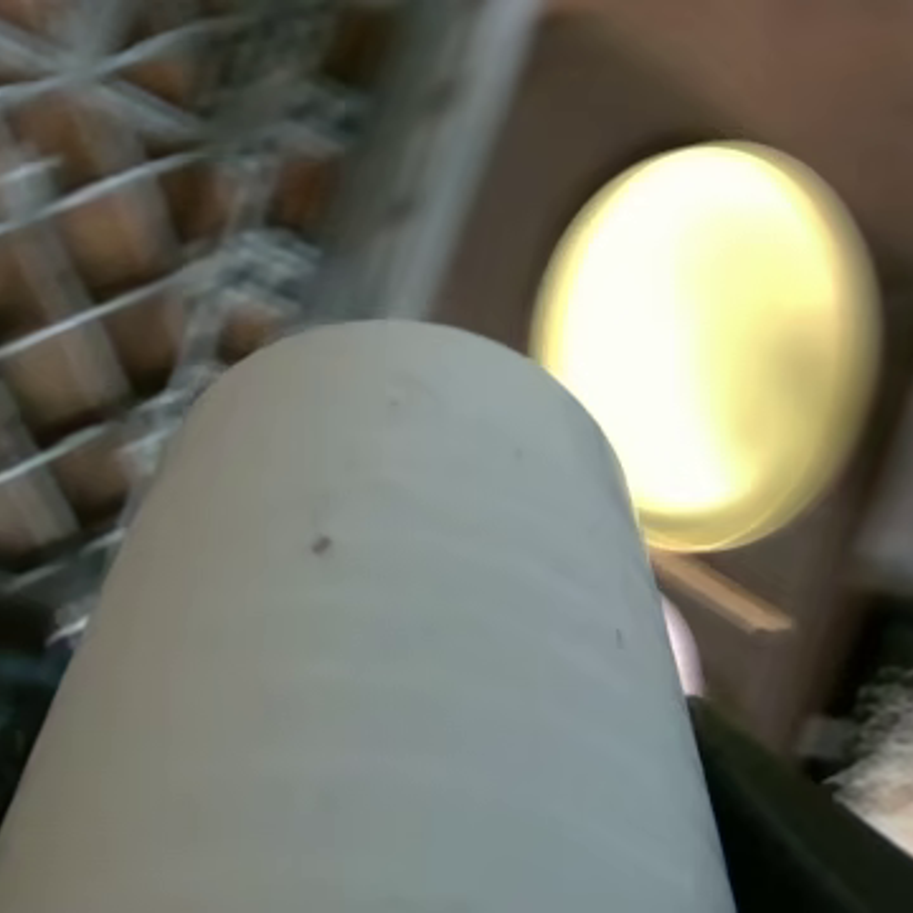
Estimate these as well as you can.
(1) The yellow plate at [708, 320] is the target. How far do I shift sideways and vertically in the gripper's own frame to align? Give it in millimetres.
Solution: right by 174 mm; down by 44 mm
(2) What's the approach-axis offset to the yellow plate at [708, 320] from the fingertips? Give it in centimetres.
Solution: 32.0 cm
